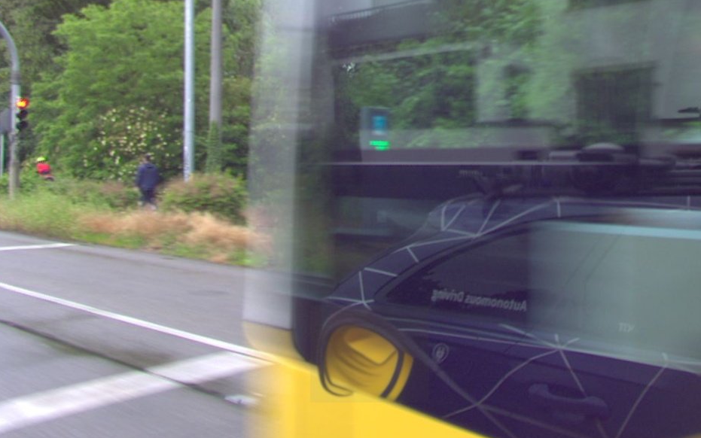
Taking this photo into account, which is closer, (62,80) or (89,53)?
(89,53)

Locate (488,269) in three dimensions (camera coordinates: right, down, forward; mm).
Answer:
(1676, 582, 9027)

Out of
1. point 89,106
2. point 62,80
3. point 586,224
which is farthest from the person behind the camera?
point 89,106

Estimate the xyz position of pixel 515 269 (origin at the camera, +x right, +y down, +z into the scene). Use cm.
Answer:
(192, 56, 862)

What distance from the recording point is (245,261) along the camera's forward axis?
1197 centimetres

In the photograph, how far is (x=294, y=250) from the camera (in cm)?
1146

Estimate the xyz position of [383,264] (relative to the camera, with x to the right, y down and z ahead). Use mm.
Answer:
(455, 574, 9979)

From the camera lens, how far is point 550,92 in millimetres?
14270

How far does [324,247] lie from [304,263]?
1.37 feet

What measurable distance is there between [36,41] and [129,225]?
2484 centimetres

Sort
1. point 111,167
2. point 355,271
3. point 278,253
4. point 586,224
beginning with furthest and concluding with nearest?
point 111,167
point 278,253
point 355,271
point 586,224

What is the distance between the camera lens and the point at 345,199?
19908 millimetres

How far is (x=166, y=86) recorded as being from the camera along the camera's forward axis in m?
27.3

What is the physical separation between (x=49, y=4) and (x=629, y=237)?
33.7 m

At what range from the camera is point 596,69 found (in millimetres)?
13221

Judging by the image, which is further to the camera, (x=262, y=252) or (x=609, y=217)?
(x=609, y=217)

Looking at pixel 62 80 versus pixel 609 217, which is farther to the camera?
pixel 62 80

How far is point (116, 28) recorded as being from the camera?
27.0 metres

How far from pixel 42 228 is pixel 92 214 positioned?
5.21ft

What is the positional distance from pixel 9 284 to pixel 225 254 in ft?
11.1

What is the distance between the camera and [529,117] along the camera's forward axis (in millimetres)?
15934

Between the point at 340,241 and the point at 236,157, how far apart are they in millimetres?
18712

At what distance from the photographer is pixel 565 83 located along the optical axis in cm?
1458
